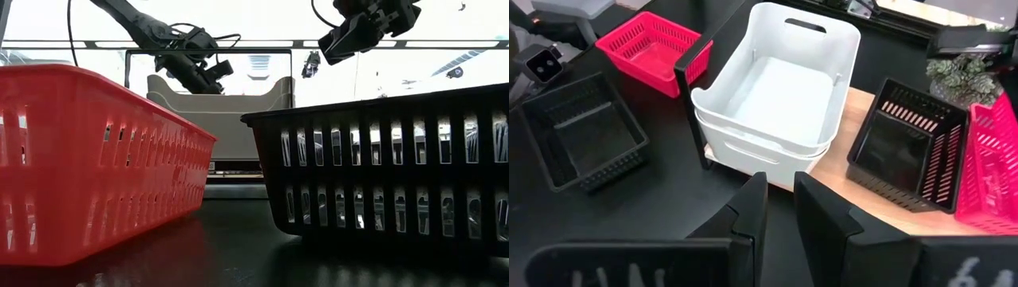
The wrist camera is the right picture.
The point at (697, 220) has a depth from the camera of 32.7 cm.
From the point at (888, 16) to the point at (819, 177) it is 46.8 cm.
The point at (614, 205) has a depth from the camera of 32.8 cm.
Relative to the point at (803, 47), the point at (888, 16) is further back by 22.1 cm.
